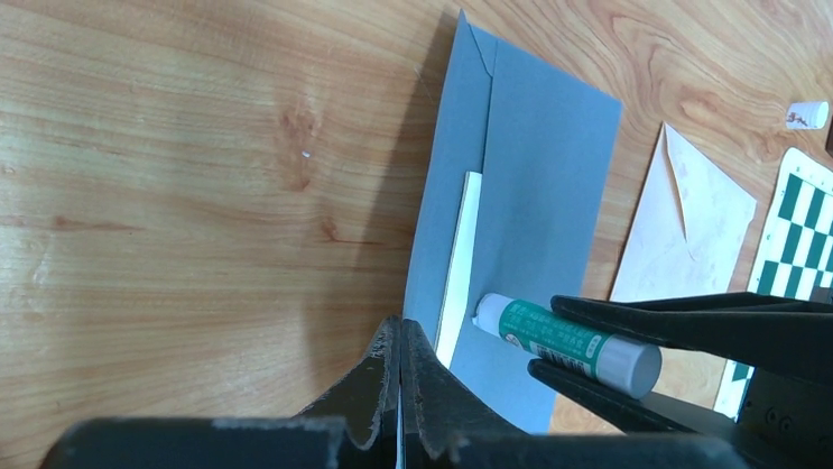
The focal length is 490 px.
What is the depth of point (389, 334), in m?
0.130
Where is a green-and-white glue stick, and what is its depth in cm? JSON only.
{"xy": [616, 359], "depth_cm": 16.0}
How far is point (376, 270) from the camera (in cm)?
18.3
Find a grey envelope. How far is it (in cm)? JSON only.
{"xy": [527, 122], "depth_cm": 20.8}
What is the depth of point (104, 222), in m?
0.128
